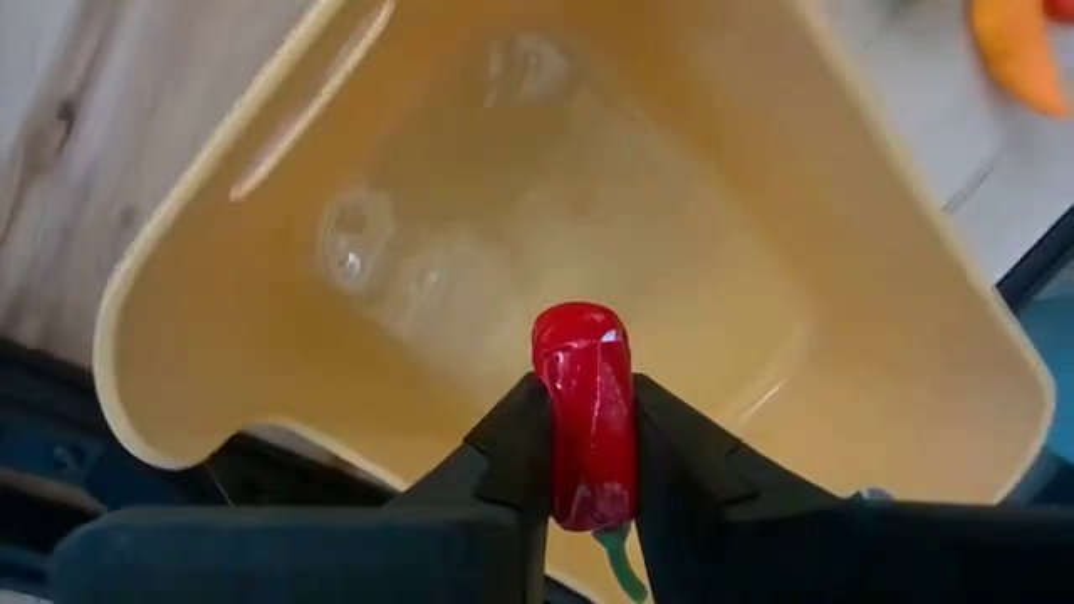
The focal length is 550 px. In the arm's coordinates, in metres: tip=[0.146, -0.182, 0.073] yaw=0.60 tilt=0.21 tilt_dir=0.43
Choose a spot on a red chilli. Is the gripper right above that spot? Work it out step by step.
Red chilli: pixel (581, 386)
Where the gripper would land: (520, 271)
Error right in the image ≈ -0.006 m (measured in the arm's xy plane; from this camera angle, the point appears right of the landing spot)
Error up in the image ≈ 0.014 m (measured in the arm's xy plane; from this camera angle, the point appears below the landing spot)
Image right, in the arm's axes = (cos(yaw), sin(yaw)) = (cos(0.60), sin(0.60)) = (0.825, 0.565)
Image up, in the arm's axes = (-sin(yaw), cos(yaw)) = (-0.565, 0.825)
Move = error right × image right + error up × image up = -0.006 × (0.825, 0.565) + 0.014 × (-0.565, 0.825) = (-0.013, 0.008) m
Goal = tip + move = (0.146, -0.182) + (-0.013, 0.008) = (0.133, -0.174) m
Distance to move = √((-0.013)² + 0.008²) = 0.015 m
Lined up (within 0.02 m)? 0.015 < 0.02, so yes
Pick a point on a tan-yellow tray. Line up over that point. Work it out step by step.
Tan-yellow tray: pixel (220, 351)
Where the gripper would land: (520, 271)
Error right in the image ≈ -0.080 m
Error up in the image ≈ 0.002 m
Image right, in the arm's axes = (cos(yaw), sin(yaw)) = (cos(0.60), sin(0.60)) = (0.825, 0.565)
Image up, in the arm's axes = (-sin(yaw), cos(yaw)) = (-0.565, 0.825)
Move = error right × image right + error up × image up = -0.080 × (0.825, 0.565) + 0.002 × (-0.565, 0.825) = (-0.067, -0.044) m
Goal = tip + move = (0.146, -0.182) + (-0.067, -0.044) = (0.079, -0.226) m
Distance to move = √((-0.067)² + (-0.044)²) = 0.080 m
Lined up already (within 0.02 m)? 0.080 ≥ 0.02, so no
